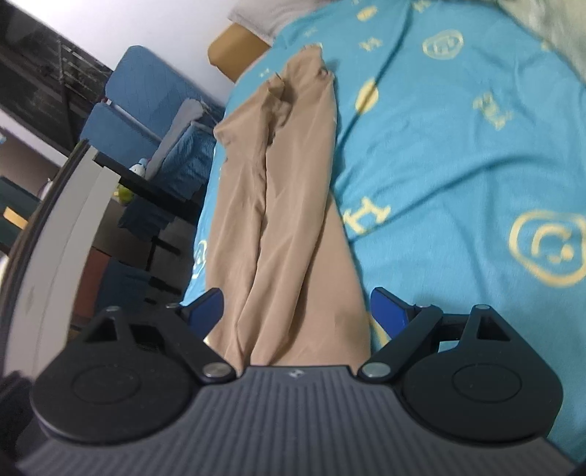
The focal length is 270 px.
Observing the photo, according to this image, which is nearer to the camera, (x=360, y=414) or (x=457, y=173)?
(x=360, y=414)

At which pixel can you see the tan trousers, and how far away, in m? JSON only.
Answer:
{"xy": [289, 220], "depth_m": 0.297}

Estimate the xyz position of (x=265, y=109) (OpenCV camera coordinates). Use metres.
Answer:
(-0.054, -0.200, 0.427)

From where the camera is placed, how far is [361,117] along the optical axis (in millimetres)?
338

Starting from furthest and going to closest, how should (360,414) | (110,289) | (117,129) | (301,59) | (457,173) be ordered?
(117,129) > (110,289) > (301,59) > (457,173) > (360,414)

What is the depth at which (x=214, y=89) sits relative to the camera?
1.238 meters

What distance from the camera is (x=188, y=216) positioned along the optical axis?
99.0cm

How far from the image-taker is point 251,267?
32.2cm

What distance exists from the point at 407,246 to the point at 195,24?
1.326 m

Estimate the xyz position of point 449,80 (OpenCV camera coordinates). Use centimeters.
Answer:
(20.5, -19.8, 28.5)

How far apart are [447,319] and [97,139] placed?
1.812m

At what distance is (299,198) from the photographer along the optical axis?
29.6cm

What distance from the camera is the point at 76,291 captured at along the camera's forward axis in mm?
528

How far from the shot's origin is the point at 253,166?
431 millimetres

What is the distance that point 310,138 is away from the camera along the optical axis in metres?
0.339

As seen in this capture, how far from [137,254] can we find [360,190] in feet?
6.030

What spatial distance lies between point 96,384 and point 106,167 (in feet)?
3.061

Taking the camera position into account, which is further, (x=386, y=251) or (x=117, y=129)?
(x=117, y=129)
